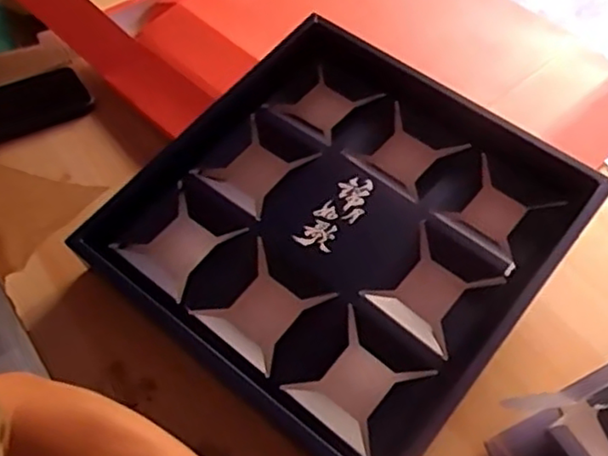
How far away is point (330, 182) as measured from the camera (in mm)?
588

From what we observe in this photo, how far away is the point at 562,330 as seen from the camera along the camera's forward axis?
0.605 metres

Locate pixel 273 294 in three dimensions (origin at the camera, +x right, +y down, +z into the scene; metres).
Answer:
(-0.026, 0.056, 0.557)

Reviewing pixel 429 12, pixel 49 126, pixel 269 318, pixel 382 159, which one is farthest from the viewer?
pixel 429 12

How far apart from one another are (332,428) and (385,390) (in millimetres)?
52

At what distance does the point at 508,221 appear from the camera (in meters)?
0.580

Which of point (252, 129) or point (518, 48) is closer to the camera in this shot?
point (252, 129)

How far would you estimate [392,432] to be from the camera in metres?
0.488

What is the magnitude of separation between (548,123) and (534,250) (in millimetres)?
205

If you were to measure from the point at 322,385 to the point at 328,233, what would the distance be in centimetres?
12.8

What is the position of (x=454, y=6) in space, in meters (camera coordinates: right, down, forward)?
(0.185, -0.272, 0.813)

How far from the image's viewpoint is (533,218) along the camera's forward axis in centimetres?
57.6

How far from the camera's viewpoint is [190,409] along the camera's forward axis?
52.8 centimetres

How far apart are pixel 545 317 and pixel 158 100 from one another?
1.593 ft

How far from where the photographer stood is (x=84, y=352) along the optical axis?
0.559 m

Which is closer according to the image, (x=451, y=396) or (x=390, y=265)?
(x=451, y=396)

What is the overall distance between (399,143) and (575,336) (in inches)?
9.52

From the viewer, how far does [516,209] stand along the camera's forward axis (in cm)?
58.5

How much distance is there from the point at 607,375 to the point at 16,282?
0.509 m

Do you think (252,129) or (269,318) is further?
(252,129)

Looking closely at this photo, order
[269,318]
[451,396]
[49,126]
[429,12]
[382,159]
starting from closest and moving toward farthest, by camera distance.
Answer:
[451,396] < [269,318] < [382,159] < [49,126] < [429,12]

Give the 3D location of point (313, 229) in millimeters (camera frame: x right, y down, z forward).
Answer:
(8, 1, 567)

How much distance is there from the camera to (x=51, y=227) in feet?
2.086
